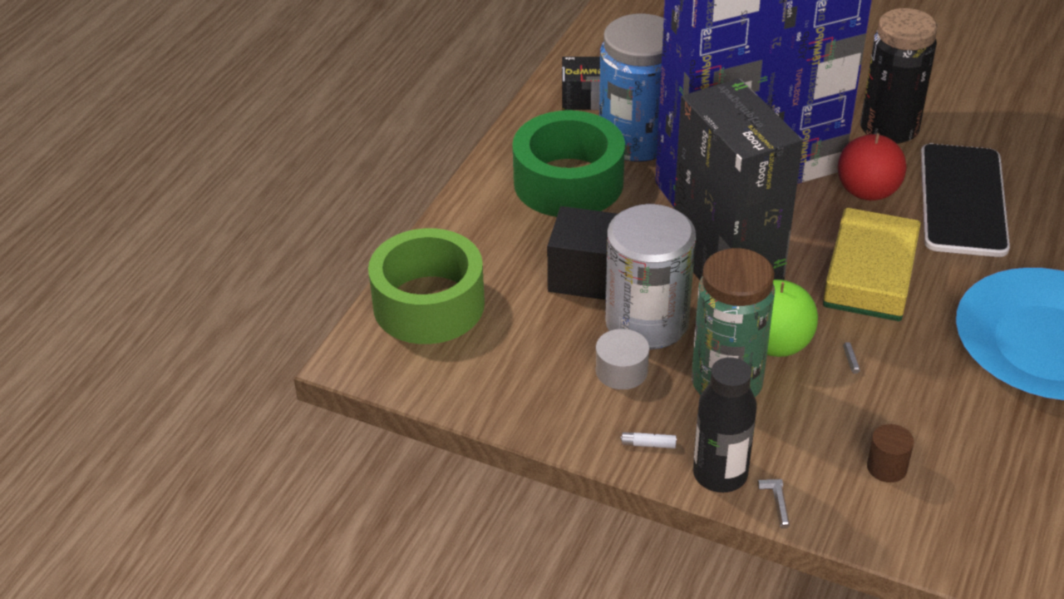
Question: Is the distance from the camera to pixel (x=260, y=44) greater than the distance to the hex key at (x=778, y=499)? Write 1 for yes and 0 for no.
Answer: 1

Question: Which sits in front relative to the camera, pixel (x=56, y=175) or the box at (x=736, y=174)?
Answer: box at (x=736, y=174)

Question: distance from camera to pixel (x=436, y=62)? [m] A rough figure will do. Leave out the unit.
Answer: 3.0

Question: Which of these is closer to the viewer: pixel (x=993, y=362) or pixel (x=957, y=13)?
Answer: pixel (x=993, y=362)

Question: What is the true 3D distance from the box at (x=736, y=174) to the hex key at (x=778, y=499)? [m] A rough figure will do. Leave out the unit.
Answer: 0.3

